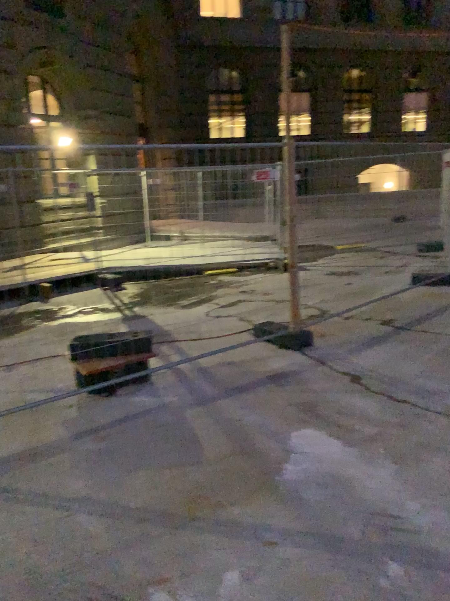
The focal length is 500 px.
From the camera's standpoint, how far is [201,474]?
9.36ft

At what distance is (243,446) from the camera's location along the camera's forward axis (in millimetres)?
3135

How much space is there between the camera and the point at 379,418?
11.1 ft

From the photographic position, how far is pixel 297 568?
6.91 feet

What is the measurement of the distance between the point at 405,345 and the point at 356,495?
8.20 ft

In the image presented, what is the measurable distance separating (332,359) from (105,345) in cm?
203

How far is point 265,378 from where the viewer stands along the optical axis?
13.8 feet

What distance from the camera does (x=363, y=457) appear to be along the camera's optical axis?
9.57 feet

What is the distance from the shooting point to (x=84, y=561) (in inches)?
87.3

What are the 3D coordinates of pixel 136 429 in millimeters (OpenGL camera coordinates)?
(-605, -931, -3420)

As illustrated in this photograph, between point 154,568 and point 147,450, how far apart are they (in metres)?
1.02

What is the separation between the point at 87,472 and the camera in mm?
2941

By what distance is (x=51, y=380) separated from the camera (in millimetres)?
4293

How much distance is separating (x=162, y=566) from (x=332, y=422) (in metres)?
1.60

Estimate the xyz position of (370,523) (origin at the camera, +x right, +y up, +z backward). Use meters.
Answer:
(0.69, -1.08, -2.35)

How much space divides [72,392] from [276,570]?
2485 millimetres

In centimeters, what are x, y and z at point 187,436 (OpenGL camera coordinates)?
(-24, -94, -329)
